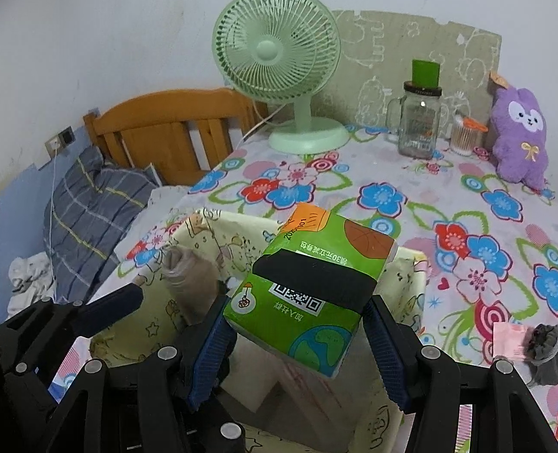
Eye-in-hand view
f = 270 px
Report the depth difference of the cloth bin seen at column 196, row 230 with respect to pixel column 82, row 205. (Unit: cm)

Around -57.9 centimetres

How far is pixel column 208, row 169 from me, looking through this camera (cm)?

Around 88.7 centimetres

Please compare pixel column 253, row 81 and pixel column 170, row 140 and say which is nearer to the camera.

Pixel column 253, row 81

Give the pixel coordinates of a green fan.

column 277, row 55

